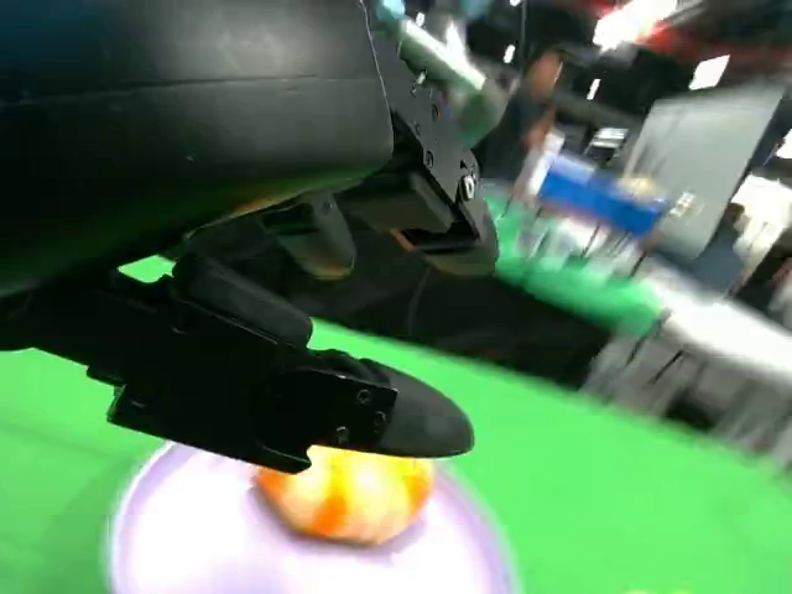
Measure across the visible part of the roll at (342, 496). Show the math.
Physical size ≈ 9.7 cm
Opposite edges: (255, 486), (425, 506)
Size in pixels = √((425 - 255)² + (506 - 486)²) = 171 px
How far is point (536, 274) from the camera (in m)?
0.910
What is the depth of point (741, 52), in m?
3.553
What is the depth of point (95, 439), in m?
0.273
